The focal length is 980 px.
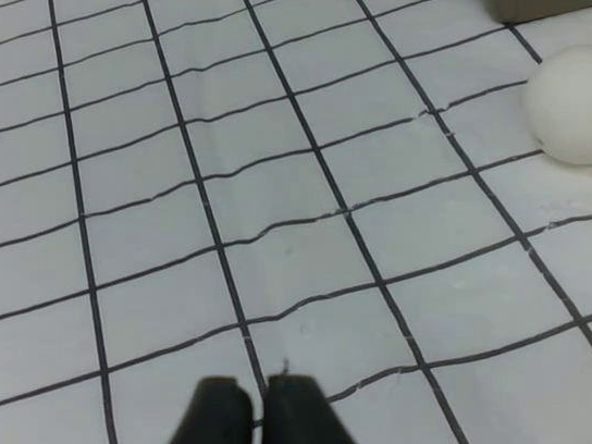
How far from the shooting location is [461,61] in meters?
0.403

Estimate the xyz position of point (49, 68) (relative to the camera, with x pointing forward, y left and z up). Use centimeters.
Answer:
(44.5, 11.3, 7.1)

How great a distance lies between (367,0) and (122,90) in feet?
0.392

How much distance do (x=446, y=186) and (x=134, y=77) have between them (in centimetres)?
15.6

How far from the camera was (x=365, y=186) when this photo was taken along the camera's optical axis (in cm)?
35.3

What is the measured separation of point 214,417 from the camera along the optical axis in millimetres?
102

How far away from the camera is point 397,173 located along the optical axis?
1.170 feet

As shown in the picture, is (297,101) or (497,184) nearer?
(497,184)

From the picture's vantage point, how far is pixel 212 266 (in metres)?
0.333

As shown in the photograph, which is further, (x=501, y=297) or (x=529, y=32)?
(x=529, y=32)

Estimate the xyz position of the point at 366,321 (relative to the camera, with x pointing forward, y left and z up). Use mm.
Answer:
(306, -22, -31)

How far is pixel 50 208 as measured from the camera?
36.9 cm

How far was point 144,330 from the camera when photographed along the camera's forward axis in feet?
1.033

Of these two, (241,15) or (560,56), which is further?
(241,15)

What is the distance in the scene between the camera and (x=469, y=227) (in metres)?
0.331

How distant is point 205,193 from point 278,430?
0.267 meters

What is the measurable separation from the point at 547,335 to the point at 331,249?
76mm

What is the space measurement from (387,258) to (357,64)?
115 millimetres

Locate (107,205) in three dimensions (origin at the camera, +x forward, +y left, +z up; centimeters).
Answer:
(36.5, 7.1, 0.6)

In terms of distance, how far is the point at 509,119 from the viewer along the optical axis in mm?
371

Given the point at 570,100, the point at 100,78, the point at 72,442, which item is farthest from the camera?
the point at 100,78

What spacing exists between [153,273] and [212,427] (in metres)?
0.237

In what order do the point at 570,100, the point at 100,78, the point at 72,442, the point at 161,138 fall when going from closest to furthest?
the point at 72,442, the point at 570,100, the point at 161,138, the point at 100,78
